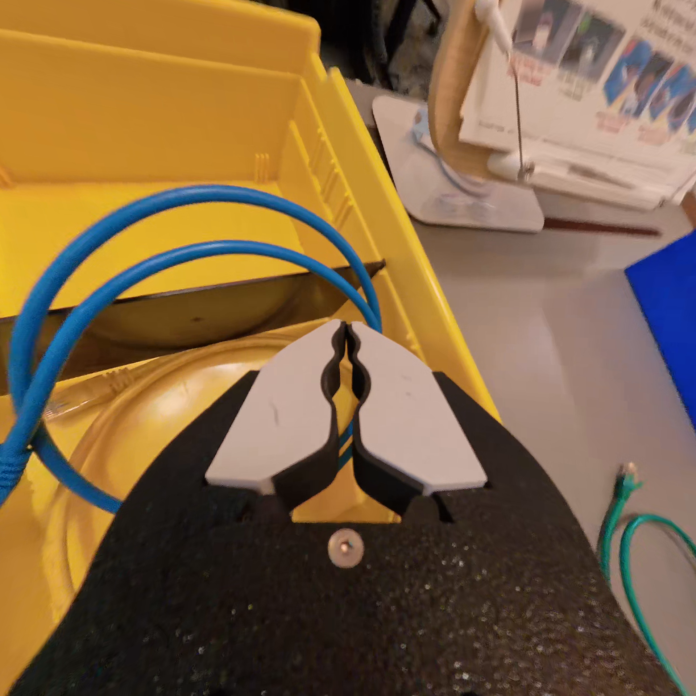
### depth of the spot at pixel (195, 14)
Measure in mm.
146 millimeters

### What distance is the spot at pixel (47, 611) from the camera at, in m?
0.131 meters

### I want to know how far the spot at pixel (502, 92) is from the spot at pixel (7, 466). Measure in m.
0.284 meters

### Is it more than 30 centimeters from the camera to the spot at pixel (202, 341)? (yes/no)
No

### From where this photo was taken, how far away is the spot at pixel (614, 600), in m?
0.047 meters

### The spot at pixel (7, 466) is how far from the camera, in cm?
9.6 centimeters

